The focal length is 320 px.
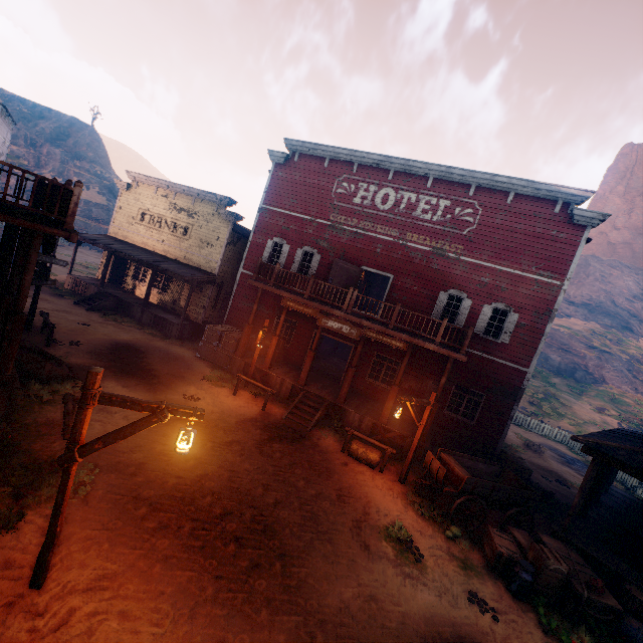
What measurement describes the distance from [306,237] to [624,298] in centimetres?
7168

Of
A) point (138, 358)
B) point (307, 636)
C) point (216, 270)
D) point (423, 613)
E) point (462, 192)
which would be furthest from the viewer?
point (216, 270)

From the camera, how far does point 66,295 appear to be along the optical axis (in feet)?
65.7

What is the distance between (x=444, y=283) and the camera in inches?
609

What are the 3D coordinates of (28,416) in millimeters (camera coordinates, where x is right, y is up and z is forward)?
(-7451, -2416, 8180)

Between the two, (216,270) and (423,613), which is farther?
(216,270)

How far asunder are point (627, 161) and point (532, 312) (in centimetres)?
9403

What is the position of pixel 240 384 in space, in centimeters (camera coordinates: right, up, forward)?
(-376, -292, 1493)

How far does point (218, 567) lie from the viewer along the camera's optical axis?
19.5 feet

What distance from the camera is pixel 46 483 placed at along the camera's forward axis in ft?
20.8

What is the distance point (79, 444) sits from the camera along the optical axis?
4.50 m

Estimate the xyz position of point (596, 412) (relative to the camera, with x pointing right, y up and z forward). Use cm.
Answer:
(2775, -918, 3247)

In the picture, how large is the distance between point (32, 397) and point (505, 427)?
17.3m

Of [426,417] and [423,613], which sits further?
[426,417]

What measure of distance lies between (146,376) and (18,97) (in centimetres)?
8037

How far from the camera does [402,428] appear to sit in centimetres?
1368

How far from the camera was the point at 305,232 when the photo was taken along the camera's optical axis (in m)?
18.0

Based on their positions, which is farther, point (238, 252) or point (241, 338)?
point (238, 252)

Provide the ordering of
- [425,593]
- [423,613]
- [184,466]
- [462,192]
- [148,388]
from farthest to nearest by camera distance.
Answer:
[462,192] → [148,388] → [184,466] → [425,593] → [423,613]

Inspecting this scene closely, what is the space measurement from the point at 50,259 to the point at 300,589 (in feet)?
48.6

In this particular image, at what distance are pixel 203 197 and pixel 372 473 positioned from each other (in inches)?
720

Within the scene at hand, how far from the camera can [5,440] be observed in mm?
6910

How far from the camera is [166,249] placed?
69.8 feet
